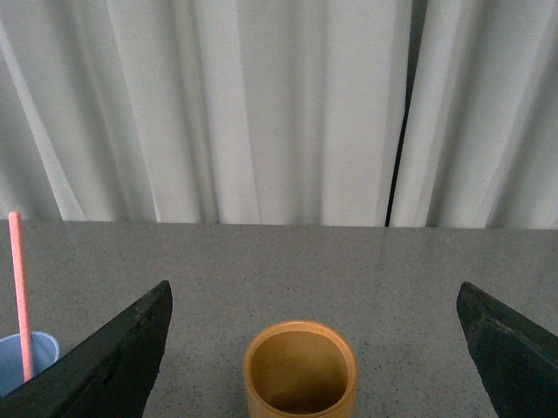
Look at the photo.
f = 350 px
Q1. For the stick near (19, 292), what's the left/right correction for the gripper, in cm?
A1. About 22.9 centimetres left.

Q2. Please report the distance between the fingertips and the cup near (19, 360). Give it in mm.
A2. Close to 339 millimetres.

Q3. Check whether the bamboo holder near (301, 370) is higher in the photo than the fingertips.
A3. No.

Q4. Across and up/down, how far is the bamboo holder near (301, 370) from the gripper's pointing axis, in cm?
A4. Move the gripper 1.1 centimetres right and 20.0 centimetres down.

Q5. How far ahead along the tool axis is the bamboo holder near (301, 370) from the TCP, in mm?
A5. Something like 117 millimetres.

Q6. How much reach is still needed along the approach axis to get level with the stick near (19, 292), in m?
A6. Roughly 0.143 metres ahead of the tips.

